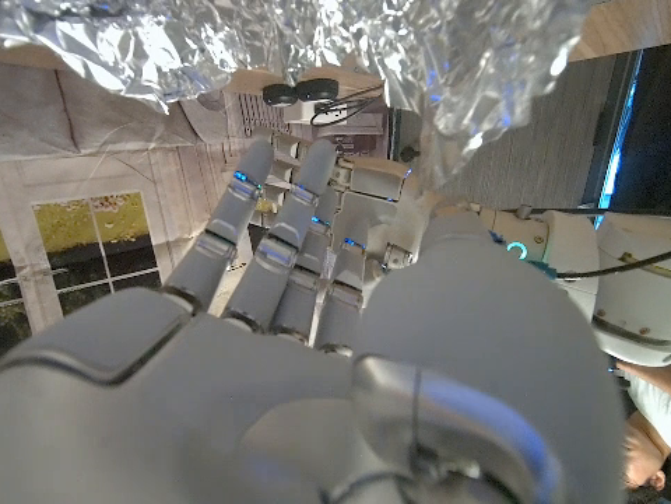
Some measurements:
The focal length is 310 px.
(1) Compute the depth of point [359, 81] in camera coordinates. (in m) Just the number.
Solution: 0.572
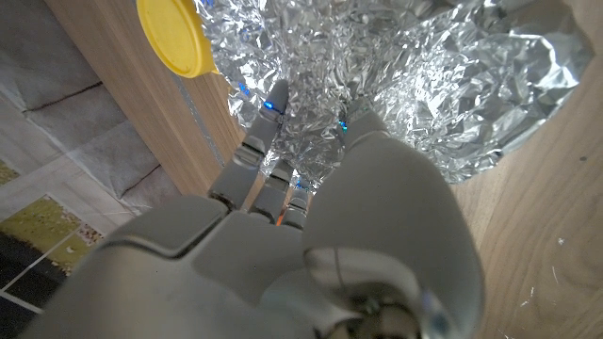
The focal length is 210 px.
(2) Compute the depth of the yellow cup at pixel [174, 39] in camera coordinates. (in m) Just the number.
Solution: 0.180
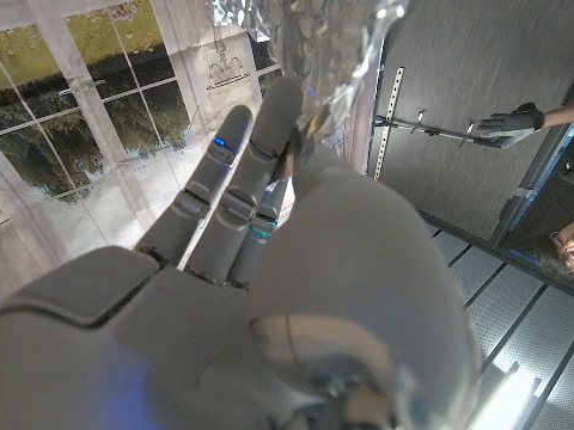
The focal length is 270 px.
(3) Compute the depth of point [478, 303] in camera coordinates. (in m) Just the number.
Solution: 1.644
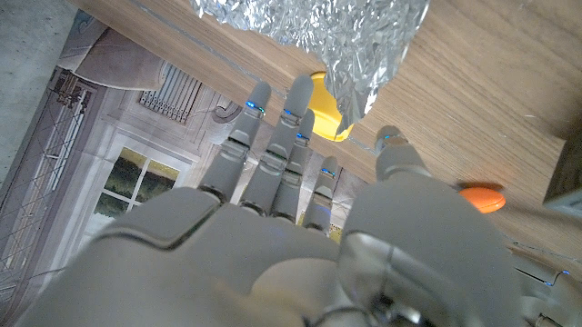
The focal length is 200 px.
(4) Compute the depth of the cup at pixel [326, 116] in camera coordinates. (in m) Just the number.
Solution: 0.237
